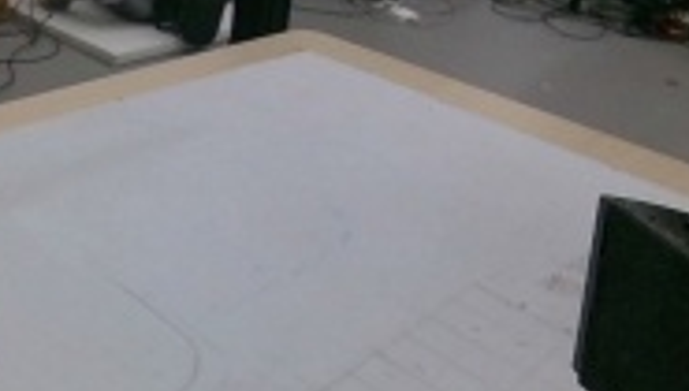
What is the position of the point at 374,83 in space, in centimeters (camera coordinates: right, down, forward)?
(2.0, -8.4, 62.4)

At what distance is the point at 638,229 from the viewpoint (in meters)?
0.097

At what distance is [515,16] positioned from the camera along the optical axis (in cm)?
337.1

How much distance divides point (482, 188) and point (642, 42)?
303.4 cm

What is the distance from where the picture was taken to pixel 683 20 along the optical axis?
344.3cm

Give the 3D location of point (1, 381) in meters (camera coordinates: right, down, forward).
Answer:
(-0.125, 0.069, 0.279)

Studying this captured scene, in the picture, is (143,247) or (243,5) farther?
(243,5)

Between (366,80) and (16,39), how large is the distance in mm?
1995

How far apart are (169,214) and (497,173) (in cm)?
21.1

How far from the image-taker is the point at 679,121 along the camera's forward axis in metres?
2.583

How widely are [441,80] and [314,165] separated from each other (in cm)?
24.5

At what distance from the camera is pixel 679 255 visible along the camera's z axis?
0.090 m

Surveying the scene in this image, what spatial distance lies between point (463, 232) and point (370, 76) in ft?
0.746

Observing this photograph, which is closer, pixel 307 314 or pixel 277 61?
pixel 307 314

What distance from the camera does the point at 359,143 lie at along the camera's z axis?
521 millimetres

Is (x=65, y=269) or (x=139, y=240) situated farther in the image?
(x=139, y=240)

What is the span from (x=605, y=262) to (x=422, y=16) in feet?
10.399

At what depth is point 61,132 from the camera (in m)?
0.463

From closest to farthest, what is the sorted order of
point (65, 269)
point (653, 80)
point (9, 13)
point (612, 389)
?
point (612, 389), point (65, 269), point (9, 13), point (653, 80)

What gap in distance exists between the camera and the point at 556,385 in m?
0.343

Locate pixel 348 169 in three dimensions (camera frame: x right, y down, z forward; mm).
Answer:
(0, -15, 485)

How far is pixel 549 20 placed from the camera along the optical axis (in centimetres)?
340.3

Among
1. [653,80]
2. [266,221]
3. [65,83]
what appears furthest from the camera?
[653,80]
